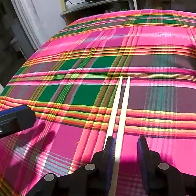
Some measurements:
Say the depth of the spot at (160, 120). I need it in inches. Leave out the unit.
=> 5.0
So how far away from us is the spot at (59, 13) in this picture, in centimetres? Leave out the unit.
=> 115.6
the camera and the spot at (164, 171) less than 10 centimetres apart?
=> yes
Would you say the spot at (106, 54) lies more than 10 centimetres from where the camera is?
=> yes
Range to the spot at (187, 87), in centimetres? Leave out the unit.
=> 13.9
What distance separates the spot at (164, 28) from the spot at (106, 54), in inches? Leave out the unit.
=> 6.4
